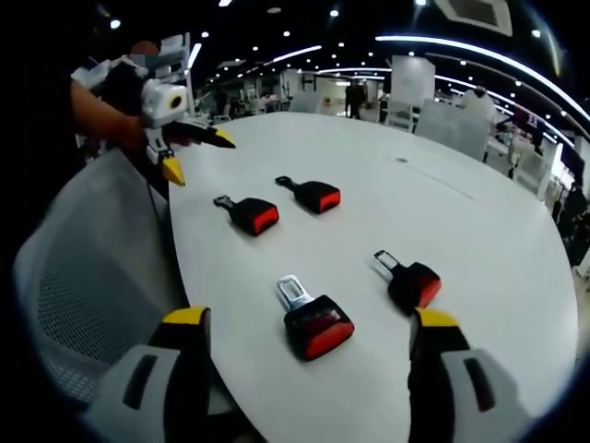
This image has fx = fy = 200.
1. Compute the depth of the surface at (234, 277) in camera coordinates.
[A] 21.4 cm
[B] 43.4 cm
A
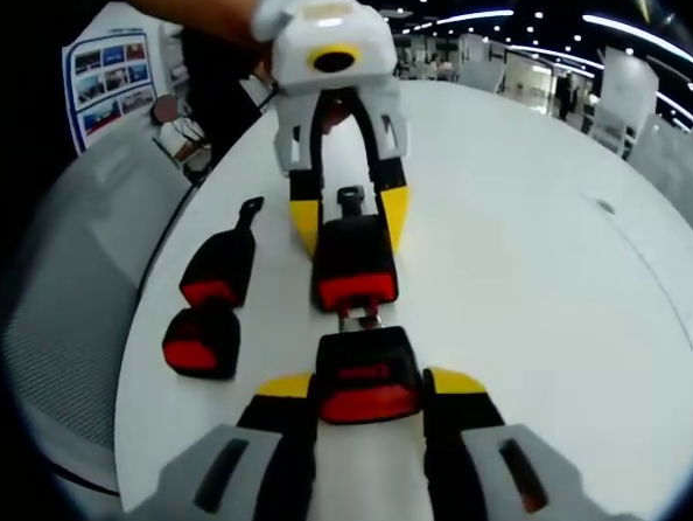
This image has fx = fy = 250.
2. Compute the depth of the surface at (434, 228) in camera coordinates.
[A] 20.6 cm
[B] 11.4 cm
A
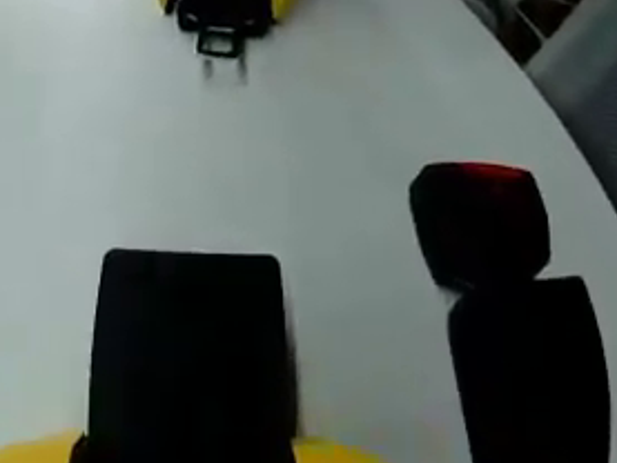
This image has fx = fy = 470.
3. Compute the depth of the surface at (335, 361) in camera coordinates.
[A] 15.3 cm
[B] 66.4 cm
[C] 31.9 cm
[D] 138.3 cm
A
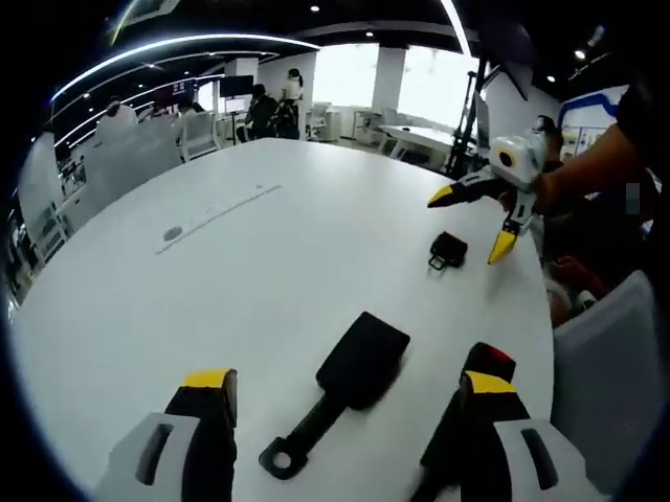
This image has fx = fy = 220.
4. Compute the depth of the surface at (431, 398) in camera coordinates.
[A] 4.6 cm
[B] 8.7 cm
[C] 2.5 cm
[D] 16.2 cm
D
